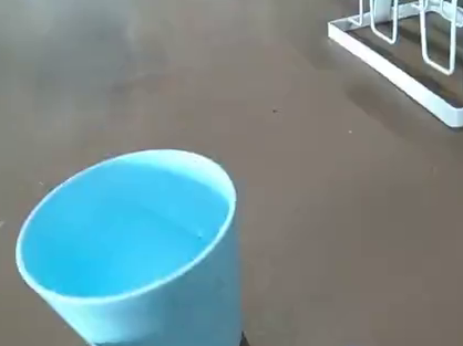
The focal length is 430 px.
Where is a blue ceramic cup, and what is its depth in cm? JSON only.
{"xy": [127, 248], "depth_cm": 19.3}
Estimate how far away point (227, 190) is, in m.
0.157
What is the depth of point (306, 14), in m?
0.535
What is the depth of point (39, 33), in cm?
62.5
